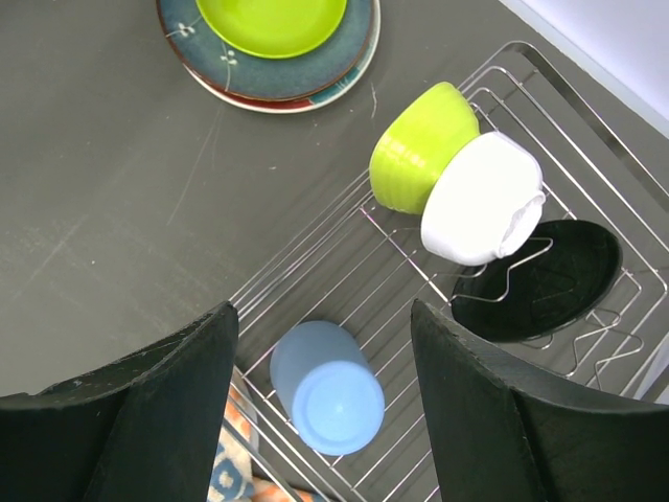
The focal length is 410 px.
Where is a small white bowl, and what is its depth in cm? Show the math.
Pixel: (486, 201)
Edges: (450, 260), (522, 148)
Span in the image = √((522 − 450)² + (260 − 148)²) = 133 px
Real span ≈ 10.0 cm
Depth = focal length × real span / span in the image = 410 × 10.0 / 133 = 30.8 cm
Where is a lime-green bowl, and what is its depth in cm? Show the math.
Pixel: (412, 154)
Edges: (380, 203), (460, 94)
Span in the image = √((460 − 380)² + (203 − 94)²) = 135 px
Real span ≈ 10.4 cm
Depth = focal length × real span / span in the image = 410 × 10.4 / 135 = 31.6 cm
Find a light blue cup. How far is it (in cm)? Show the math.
Pixel: (324, 381)
Edges: (287, 411), (368, 364)
Span in the image = √((368 − 287)² + (411 − 364)²) = 94 px
Real span ≈ 6.1 cm
Depth = focal length × real span / span in the image = 410 × 6.1 / 94 = 26.6 cm
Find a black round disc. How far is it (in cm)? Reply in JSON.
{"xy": [558, 287], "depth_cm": 35.4}
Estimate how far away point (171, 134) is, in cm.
41.3
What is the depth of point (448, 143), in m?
0.298
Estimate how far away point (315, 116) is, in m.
0.435
